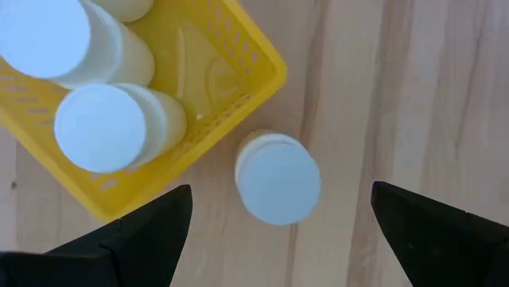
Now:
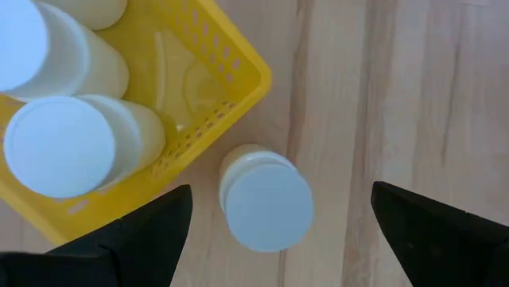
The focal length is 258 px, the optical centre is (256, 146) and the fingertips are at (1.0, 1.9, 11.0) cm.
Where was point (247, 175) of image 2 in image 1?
[261, 155]
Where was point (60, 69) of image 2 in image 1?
[98, 58]
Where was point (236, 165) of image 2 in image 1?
[251, 147]
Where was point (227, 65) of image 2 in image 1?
[246, 58]
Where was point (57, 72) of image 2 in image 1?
[96, 62]
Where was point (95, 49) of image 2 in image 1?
[126, 40]
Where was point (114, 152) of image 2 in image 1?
[144, 136]
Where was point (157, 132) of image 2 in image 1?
[179, 119]
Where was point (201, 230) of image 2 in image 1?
[218, 206]
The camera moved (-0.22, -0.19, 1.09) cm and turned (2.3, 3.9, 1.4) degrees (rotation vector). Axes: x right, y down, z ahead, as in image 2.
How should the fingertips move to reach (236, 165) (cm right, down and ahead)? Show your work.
Match in image 1: (251, 147)
Lens distortion: small
With the camera's turn undone = (251, 147) rotated by (-2.3, -3.9, -1.4) degrees = (234, 158)
Shift in y = 158 - 165 = -7 px, too small to triangulate
Estimated depth ~ 11.4 cm
Right of the camera = (x - centre x) * depth / focal length = (236 - 256) * 11.4 / 258 = -0.9 cm
Down from the camera = (y - centre y) * depth / focal length = (165 - 146) * 11.4 / 258 = 0.8 cm
Offset = (right, down, depth) - fingertips = (-0.9, 0.8, 11.4) - (1.0, 1.9, 11.0) = (-1.9, -1.1, 0.4) cm
Between the fingers? maybe
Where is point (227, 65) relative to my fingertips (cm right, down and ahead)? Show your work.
Match in image 1: (246, 58)
Lens distortion: small
With the camera's turn undone = (246, 58) rotated by (-2.3, -3.9, -1.4) degrees = (227, 69)
Shift in y = 69 - 65 = 4 px, too small to triangulate
Estimated depth ~ 13.4 cm
Right of the camera = (x - centre x) * depth / focal length = (227 - 256) * 13.4 / 258 = -1.5 cm
Down from the camera = (y - centre y) * depth / focal length = (65 - 146) * 13.4 / 258 = -4.2 cm
Offset = (right, down, depth) - fingertips = (-1.5, -4.2, 13.4) - (1.0, 1.9, 11.0) = (-2.5, -6.1, 2.4) cm
Between the fingers? no
